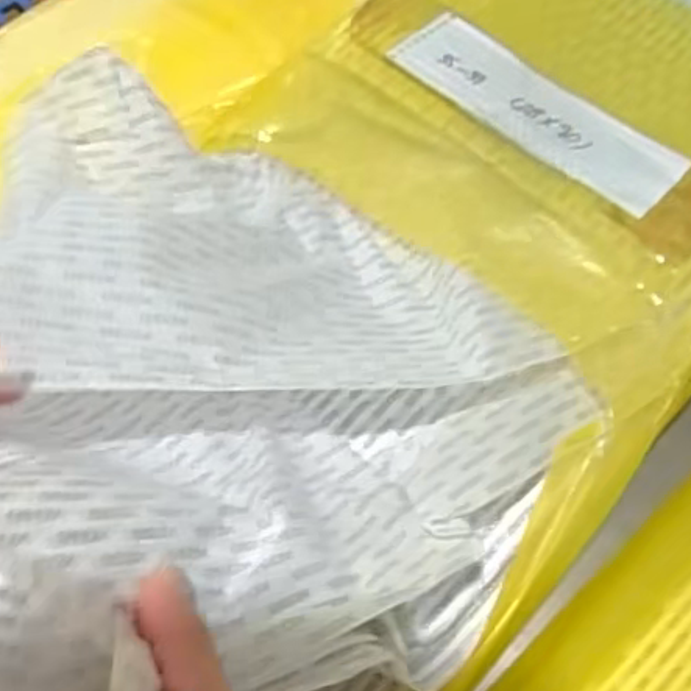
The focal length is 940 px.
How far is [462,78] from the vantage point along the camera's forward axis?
55.1cm

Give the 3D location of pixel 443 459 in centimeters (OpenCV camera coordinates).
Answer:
(4.4, 5.1, 42.4)

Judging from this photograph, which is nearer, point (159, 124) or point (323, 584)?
point (323, 584)

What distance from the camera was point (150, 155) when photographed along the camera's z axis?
490 millimetres

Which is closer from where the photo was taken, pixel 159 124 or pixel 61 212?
pixel 61 212

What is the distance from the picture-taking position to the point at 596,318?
18.68 inches

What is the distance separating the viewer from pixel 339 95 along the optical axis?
54.8 centimetres

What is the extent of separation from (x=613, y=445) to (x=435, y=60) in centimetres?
25.1

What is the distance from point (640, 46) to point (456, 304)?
0.824ft

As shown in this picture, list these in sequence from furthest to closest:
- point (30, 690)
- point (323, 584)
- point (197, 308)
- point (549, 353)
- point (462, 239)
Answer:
point (462, 239) → point (549, 353) → point (197, 308) → point (323, 584) → point (30, 690)

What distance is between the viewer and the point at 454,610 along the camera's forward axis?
0.44m

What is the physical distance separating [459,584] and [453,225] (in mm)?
187

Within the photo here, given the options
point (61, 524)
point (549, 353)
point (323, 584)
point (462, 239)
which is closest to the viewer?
point (61, 524)

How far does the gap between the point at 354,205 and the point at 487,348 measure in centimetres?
13.1

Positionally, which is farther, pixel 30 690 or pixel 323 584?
pixel 323 584

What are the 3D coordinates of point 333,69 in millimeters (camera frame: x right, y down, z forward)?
(-7, -164, 557)

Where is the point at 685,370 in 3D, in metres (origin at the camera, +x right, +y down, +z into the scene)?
(0.172, 0.013, 0.474)

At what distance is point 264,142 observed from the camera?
1.782 feet

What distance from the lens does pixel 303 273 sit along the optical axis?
473 mm

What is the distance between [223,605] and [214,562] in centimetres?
1.8

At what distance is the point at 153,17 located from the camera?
26.29 inches

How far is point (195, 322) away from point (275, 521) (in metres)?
0.09

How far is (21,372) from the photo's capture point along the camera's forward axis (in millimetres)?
347
